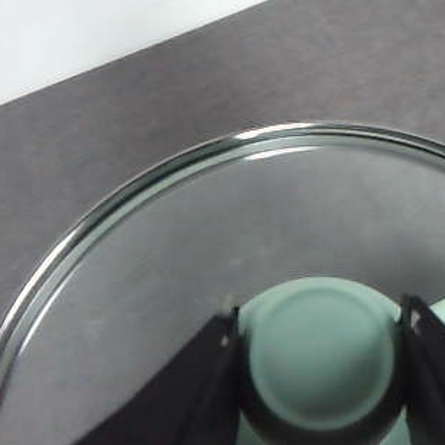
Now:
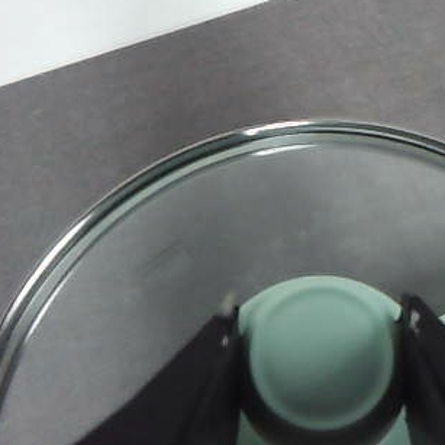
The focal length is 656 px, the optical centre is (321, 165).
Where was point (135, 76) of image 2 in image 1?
[86, 104]
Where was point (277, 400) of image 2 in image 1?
moved
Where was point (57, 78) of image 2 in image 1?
[7, 113]
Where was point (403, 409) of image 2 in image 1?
on the gripper
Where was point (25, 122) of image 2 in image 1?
out of view
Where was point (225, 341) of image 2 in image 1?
on the gripper
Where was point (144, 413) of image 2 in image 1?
on the gripper
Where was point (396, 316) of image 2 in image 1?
on the gripper
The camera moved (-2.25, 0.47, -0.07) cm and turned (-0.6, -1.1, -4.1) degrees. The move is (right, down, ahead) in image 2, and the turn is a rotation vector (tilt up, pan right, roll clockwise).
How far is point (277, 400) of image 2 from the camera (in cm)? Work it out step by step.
Match in image 1: it moved, so can't triangulate
Depth ≈ 10.1 cm
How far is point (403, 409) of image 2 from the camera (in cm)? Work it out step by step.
Match in image 1: it moves with the camera, so can't triangulate
Depth ≈ 11.2 cm
